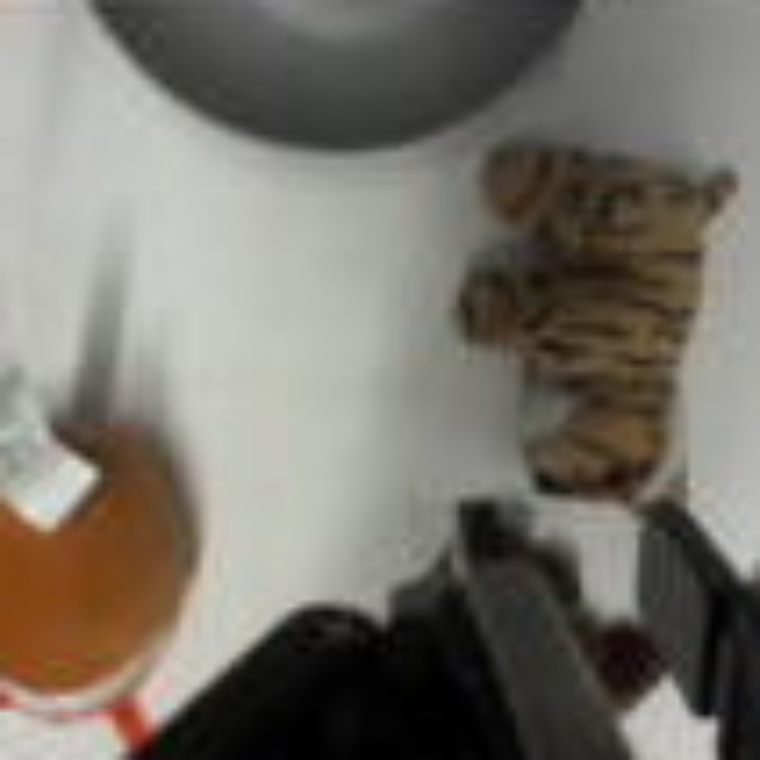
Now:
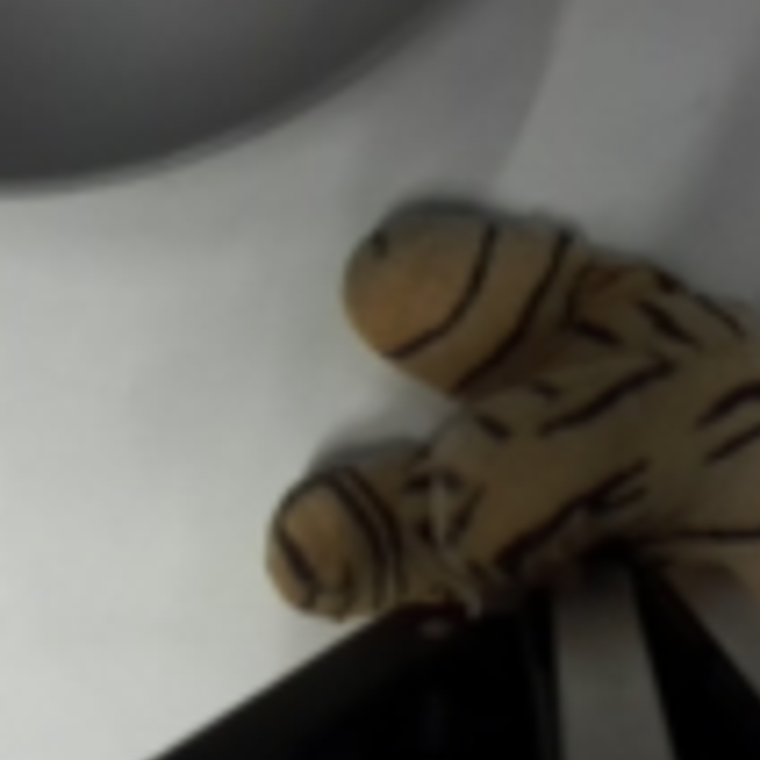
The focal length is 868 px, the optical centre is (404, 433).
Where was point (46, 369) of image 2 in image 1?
[326, 252]
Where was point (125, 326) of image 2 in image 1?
[364, 224]
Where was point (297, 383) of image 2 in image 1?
[453, 242]
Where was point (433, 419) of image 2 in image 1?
[522, 250]
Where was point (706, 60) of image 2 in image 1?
[634, 56]
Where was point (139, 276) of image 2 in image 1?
[370, 197]
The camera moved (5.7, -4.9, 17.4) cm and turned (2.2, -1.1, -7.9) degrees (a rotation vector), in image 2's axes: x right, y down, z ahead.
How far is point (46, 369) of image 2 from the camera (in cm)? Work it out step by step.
Match in image 1: (326, 252)
Lens distortion: small
With the camera's turn undone = (326, 252) rotated by (-2.2, 1.1, 7.9) degrees = (366, 279)
Shift in x = 366 - 46 = 320 px
Pixels from centre = 366 - 404 = -38 px
Depth = (focal length · move right - pixels from centre · move ahead) / shift = (868 · 5.7 - (-38) · 17.4) / 320 = (4947.6 - (-661.2)) / 320 = 5608.8 / 320 = 17.5 cm
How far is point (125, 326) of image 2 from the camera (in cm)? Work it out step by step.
Match in image 1: (364, 224)
Lens distortion: small
With the camera's turn undone = (364, 224) rotated by (-2.2, 1.1, 7.9) degrees = (407, 257)
Shift in x = 407 - 125 = 282 px
Pixels from centre = 407 - 404 = 3 px
Depth = (focal length · move right - pixels from centre · move ahead) / shift = (868 · 5.7 - 3 · 17.4) / 282 = (4947.6 - 52.2) / 282 = 4895.4 / 282 = 17.4 cm
